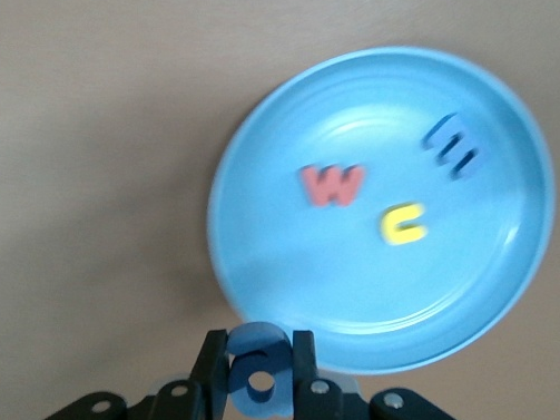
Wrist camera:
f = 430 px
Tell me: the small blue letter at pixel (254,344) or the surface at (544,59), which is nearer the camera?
small blue letter at pixel (254,344)
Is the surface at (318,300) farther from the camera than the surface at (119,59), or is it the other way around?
surface at (318,300)
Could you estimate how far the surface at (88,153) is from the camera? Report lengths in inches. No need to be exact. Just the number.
10
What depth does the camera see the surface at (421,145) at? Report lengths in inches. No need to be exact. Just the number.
10
